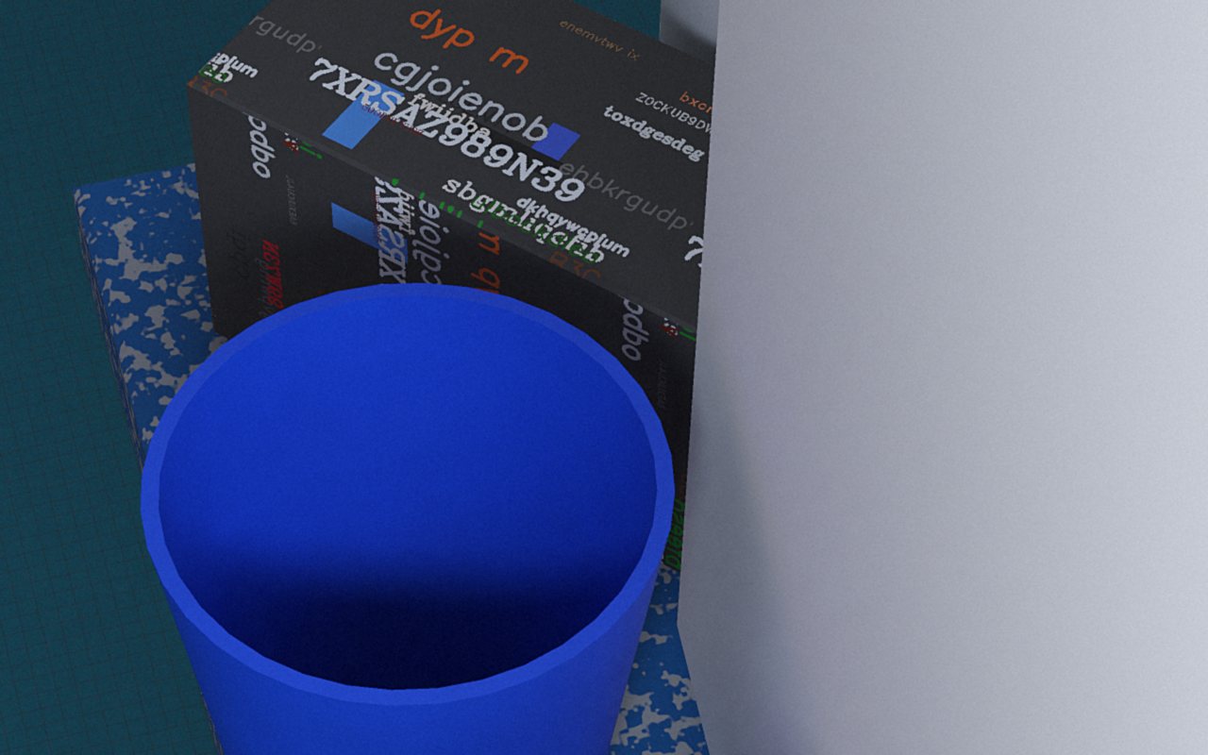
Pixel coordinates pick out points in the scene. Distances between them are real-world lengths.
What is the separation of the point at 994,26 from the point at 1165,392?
0.201 feet

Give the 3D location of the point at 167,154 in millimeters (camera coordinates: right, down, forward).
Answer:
(-239, -122, 1741)

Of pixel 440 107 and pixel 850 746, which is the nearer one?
pixel 850 746

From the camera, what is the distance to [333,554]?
60.8 centimetres

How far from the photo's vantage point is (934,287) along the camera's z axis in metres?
0.403

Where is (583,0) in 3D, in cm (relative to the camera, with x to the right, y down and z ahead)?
(-1.2, -21.7, 182.5)

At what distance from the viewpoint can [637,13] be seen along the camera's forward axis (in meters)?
1.819

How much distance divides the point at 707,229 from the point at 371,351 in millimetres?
66

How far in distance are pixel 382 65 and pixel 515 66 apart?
0.089 ft

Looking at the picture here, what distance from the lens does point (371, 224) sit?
2.103ft

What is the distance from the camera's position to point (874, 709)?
0.473m

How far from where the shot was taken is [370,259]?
0.650 m

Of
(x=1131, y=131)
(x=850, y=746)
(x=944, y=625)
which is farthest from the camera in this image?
(x=850, y=746)

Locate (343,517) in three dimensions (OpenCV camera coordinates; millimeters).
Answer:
(-50, 27, 603)

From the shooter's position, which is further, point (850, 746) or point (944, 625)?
point (850, 746)

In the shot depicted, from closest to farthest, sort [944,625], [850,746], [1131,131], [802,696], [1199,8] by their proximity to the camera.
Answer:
[1199,8] < [1131,131] < [944,625] < [850,746] < [802,696]

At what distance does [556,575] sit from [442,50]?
11.8 centimetres

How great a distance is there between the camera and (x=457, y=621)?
62.7cm

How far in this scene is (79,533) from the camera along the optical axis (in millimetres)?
1575

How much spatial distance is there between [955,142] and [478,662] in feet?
0.892

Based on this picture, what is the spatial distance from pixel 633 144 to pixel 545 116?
1.9cm

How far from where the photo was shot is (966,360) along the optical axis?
39.2cm

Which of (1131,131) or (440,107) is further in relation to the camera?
(440,107)
